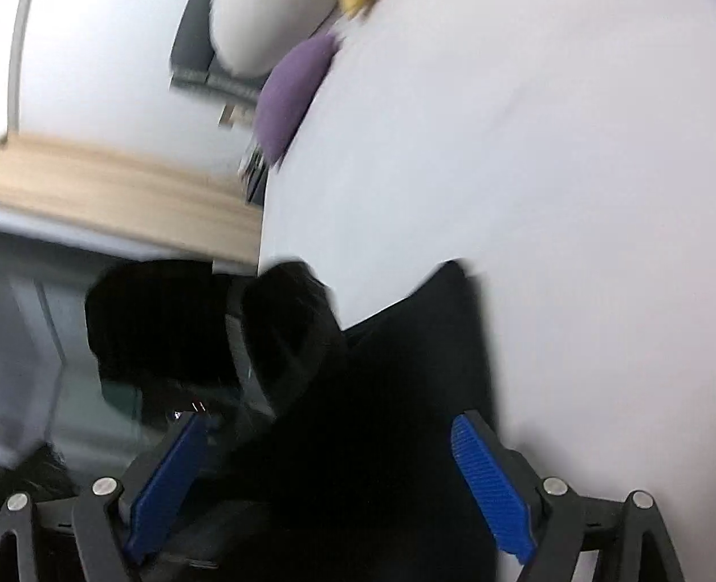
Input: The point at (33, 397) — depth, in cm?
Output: 245.3 cm
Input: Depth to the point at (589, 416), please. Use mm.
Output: 146 mm
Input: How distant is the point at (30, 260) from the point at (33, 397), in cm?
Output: 229.2 cm
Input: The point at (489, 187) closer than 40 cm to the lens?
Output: yes
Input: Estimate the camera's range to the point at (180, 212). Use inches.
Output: 71.4 in
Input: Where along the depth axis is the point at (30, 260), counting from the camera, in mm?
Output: 1423 mm
